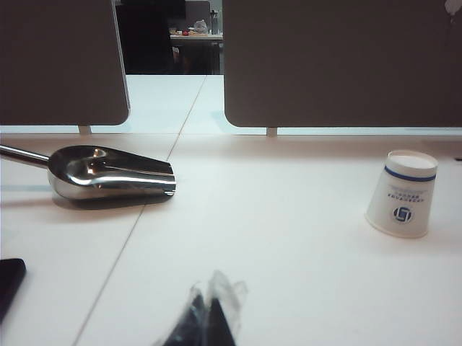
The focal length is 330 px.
* **required lateral move for the cup at [398, 210]:** Right
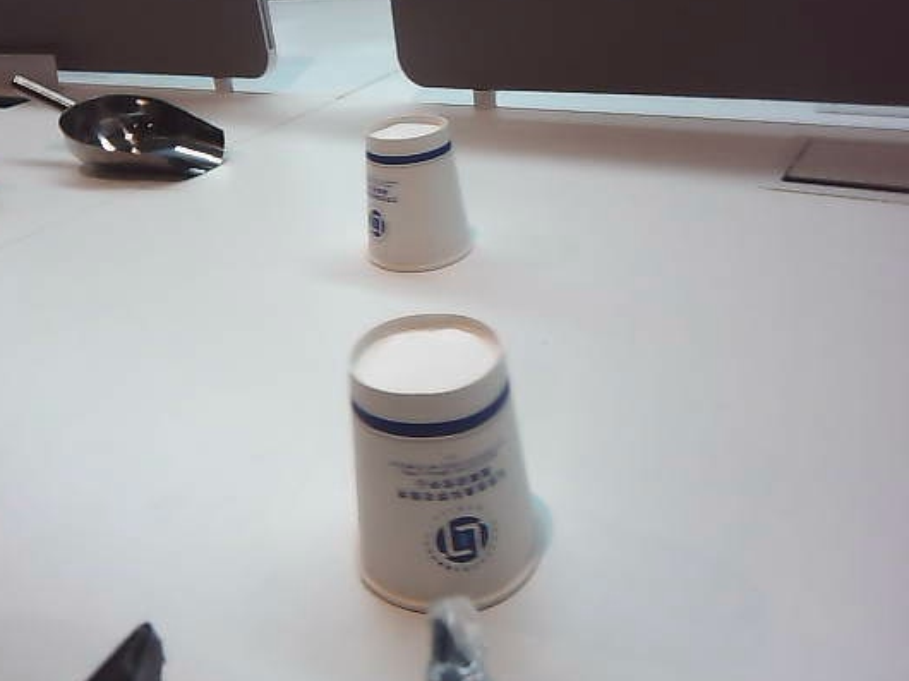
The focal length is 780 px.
* **required lateral move for the cup at [446, 506]:** Right
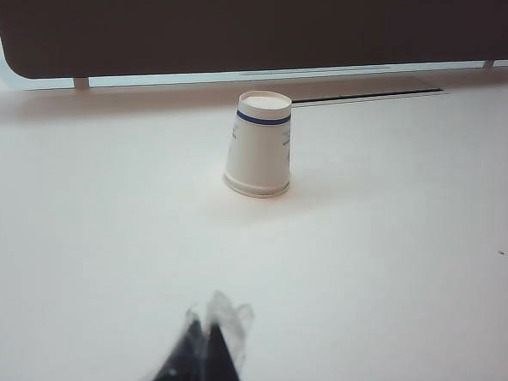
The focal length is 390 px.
* **required lateral move for the cup at [257, 163]:** Right
